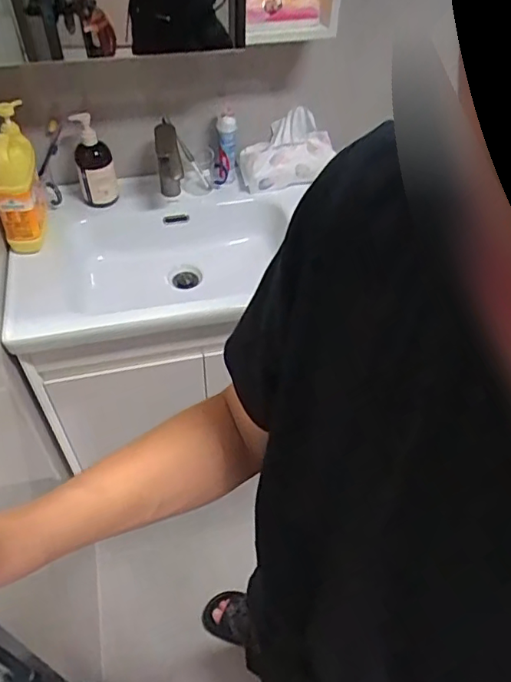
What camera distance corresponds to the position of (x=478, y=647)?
356mm

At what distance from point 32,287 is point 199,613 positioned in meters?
0.96

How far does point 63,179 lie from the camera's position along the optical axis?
3.941 ft

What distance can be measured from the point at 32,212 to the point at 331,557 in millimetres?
911

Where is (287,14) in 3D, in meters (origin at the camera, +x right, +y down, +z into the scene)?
(0.059, -0.605, 1.011)

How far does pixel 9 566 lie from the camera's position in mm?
314

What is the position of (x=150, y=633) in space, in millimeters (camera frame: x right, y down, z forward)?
(-271, 751, 1401)

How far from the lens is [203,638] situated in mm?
1455

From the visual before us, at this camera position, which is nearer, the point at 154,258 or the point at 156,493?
the point at 156,493

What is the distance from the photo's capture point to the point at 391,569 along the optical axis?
381mm

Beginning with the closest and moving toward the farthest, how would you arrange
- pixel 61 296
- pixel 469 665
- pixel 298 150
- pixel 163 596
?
pixel 469 665, pixel 61 296, pixel 298 150, pixel 163 596

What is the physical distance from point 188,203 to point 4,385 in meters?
0.55

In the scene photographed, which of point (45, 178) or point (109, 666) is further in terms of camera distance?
point (109, 666)

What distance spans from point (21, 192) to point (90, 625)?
1.03m

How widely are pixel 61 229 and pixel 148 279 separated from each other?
208 millimetres

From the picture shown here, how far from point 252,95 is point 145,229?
0.37 meters

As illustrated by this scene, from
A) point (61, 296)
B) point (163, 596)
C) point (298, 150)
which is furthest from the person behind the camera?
point (163, 596)

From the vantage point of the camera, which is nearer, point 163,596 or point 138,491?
point 138,491

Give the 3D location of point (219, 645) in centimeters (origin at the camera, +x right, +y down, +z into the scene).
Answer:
(-9.7, 81.2, 145.8)

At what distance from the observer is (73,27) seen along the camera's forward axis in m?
2.25

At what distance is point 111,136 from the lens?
114.9cm

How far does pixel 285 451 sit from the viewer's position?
384mm

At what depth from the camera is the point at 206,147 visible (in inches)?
49.97
